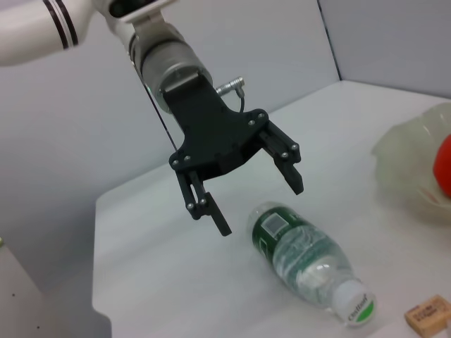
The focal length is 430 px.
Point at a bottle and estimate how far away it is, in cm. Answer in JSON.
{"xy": [304, 256], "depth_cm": 37.9}
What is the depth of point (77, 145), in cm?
85.7
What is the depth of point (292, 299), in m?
0.414
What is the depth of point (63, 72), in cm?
81.2
